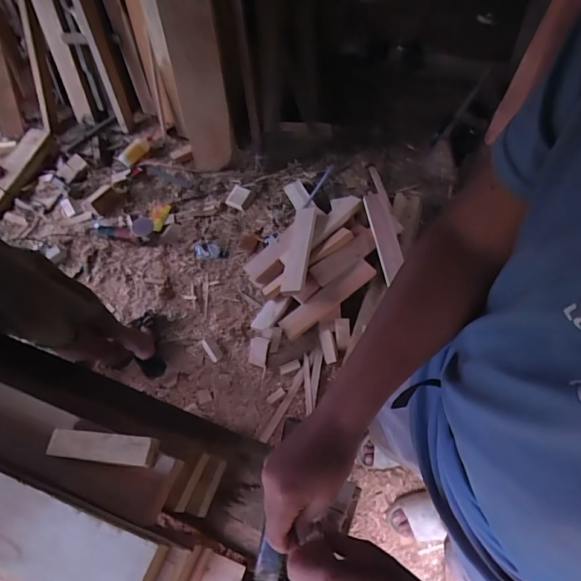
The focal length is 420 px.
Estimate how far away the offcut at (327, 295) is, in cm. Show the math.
Edge pixels: (284, 334), (372, 266)
Real span ≈ 40.6 cm
Apparent span = √((372 − 284)² + (334 − 266)²) = 111 px
Depth = focal length × real span ÷ apparent span = 420 × 40.6 ÷ 111 = 153.6 cm
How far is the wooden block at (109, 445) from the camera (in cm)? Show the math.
Edge pixels: (49, 441), (158, 453)
Real span ≈ 13.9 cm
Apparent span = √((158 − 49)² + (453 − 441)²) = 110 px
Depth = focal length × real span ÷ apparent span = 420 × 13.9 ÷ 110 = 53.1 cm
